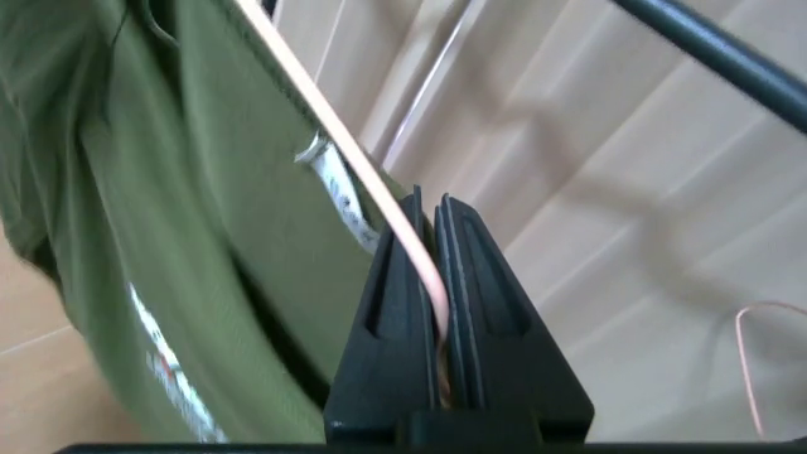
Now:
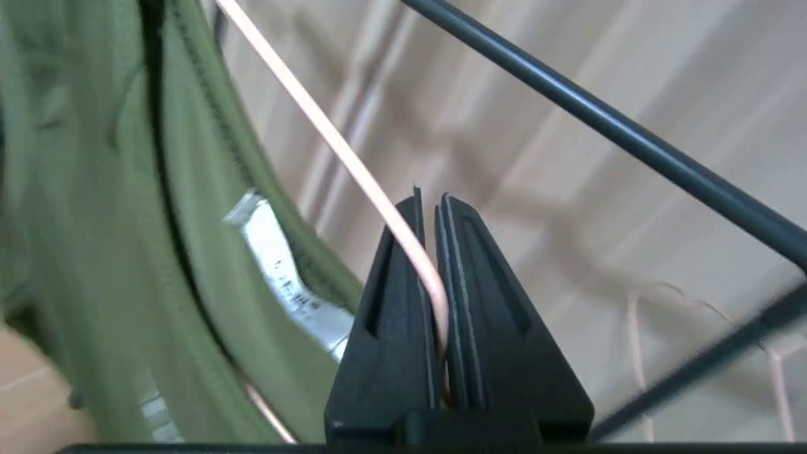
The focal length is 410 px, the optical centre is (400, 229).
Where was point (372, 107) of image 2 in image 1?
[440, 71]
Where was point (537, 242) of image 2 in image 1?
[621, 238]
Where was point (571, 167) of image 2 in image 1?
[679, 154]
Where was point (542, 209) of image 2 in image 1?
[633, 202]
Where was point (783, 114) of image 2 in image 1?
out of view
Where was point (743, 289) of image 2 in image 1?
out of view
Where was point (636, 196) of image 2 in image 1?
[760, 194]
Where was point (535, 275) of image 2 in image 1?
[612, 275]
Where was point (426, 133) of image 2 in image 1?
[500, 104]
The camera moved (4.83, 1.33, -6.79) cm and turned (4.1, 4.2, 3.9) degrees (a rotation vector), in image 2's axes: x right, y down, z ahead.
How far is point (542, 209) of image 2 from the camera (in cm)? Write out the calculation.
Match in image 1: (633, 202)
Lens distortion: small
Without the rotation = (633, 202) rotated by (-4.1, -4.2, -3.9) degrees = (593, 218)
Shift in x = 593 - 542 = 51 px
Pixels from centre = 593 - 400 = 193 px
Depth = (focal length * move right - pixels from centre * move ahead) / shift = (410 * 4.83 - 193 * (-6.79)) / 51 = (1980.3 - (-1310.47)) / 51 = 3290.77 / 51 = 64.5 cm
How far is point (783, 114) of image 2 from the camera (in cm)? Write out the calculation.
Match in image 1: out of view, so can't triangulate
Estimated depth: about 44.8 cm
